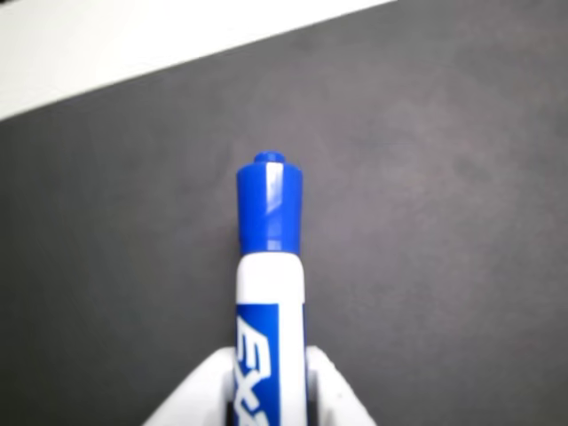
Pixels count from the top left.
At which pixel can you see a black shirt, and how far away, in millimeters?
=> I can't answer that: there isn't a black shirt in the photo.
Locate a blue marker and estimate the distance from the camera (millimeters).
=> (269, 293), 70 mm
